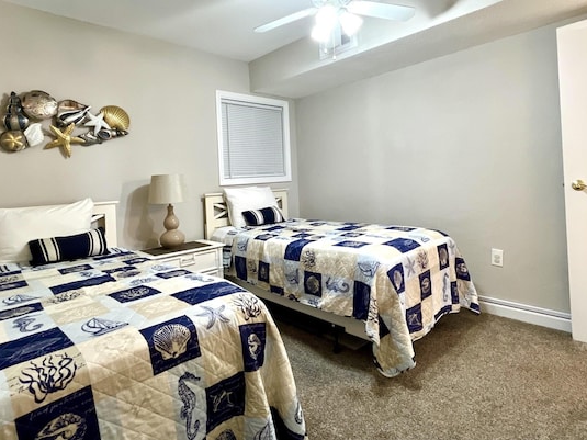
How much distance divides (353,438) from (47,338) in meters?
1.26

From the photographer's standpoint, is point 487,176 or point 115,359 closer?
point 115,359

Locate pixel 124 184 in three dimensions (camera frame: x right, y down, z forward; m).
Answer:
(-1.41, -0.29, 2.93)

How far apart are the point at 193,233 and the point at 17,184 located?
1393 mm

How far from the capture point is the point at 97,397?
949 mm

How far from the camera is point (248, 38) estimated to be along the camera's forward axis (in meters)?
3.14

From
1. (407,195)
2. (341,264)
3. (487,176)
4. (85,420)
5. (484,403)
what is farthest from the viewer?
(407,195)

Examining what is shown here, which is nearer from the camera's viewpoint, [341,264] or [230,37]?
[341,264]

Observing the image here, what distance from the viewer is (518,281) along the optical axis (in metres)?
2.71

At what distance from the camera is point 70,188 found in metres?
2.66

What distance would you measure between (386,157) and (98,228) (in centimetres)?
256

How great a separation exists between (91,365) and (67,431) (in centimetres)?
16

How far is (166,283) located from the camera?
157 cm

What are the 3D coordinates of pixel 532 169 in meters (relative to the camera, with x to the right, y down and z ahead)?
(1.73, -0.37, 2.57)

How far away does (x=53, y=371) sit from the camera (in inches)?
36.2

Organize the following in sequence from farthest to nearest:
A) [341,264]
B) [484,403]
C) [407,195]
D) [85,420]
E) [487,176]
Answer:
[407,195] → [487,176] → [341,264] → [484,403] → [85,420]

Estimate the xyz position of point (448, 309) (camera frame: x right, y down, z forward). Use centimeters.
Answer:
(107, 62, 244)

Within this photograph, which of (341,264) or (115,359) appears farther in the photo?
(341,264)

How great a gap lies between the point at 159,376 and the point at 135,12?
2.63 m

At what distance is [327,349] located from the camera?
93.2 inches

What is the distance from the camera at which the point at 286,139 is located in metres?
4.21

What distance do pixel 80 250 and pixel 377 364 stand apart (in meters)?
1.92

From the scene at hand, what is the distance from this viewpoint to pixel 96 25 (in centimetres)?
275
